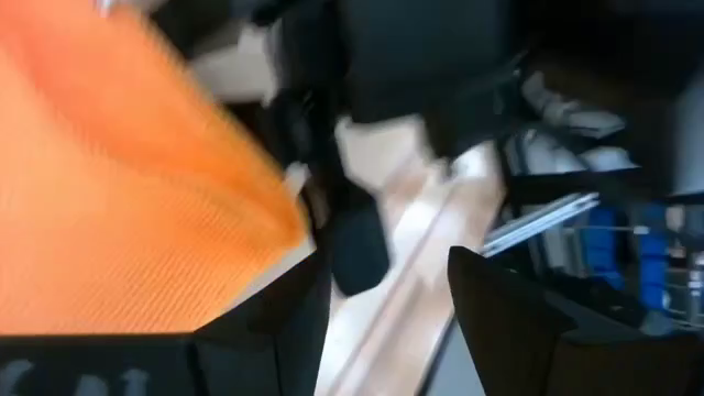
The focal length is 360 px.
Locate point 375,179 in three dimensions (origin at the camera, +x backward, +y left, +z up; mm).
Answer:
(-262, -15, 16)

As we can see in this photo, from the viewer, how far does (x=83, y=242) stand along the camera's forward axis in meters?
0.120

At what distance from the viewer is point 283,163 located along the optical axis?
4.89 inches

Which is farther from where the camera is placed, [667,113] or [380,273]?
[380,273]

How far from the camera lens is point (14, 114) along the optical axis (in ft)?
0.368

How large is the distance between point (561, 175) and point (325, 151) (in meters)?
0.438

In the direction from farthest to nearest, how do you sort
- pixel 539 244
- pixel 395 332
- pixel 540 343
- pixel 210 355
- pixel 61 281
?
1. pixel 539 244
2. pixel 395 332
3. pixel 61 281
4. pixel 540 343
5. pixel 210 355

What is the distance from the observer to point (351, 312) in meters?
0.245

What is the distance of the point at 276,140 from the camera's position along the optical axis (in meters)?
0.121

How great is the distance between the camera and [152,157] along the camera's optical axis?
12.3 centimetres

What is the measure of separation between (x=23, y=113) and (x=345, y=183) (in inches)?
4.24

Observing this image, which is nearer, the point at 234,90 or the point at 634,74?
the point at 634,74

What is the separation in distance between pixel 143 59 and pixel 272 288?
0.088 meters

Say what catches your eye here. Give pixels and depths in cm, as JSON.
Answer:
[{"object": "towel", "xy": [122, 198], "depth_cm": 12.6}]

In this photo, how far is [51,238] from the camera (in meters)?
0.116

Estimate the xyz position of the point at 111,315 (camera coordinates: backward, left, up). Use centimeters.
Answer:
(-12.2, 8.4, -3.9)

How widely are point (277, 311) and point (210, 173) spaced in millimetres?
79

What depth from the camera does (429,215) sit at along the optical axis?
323 mm
